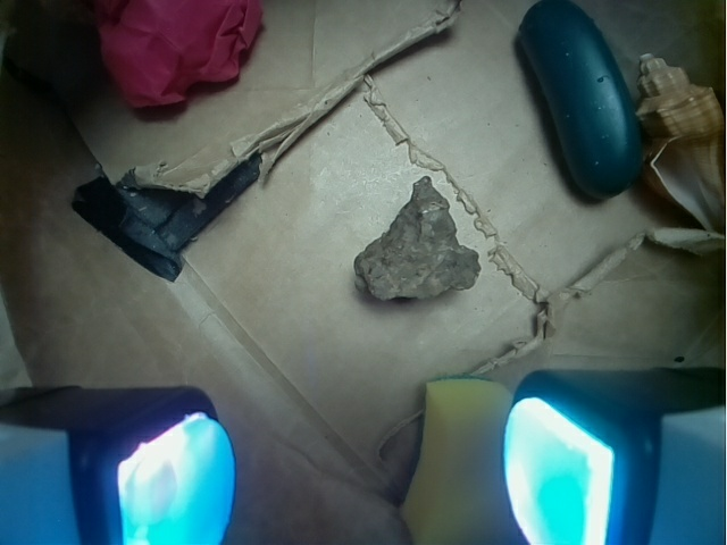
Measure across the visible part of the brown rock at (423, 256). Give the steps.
True span ≈ 2.8 cm
Opposite edges: (388, 228), (464, 288)
Span in the image = √((464 − 388)² + (288 − 228)²) = 97 px
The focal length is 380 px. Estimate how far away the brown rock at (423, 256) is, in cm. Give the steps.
Distance = focal length × true span ÷ span in the image = 380 × 2.8 ÷ 97 = 11.0 cm
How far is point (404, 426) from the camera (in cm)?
13.4
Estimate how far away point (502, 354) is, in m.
0.13
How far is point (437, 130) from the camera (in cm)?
13.3
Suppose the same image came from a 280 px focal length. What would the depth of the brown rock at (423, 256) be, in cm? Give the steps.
Distance = focal length × true span ÷ span in the image = 280 × 2.8 ÷ 97 = 8.1 cm
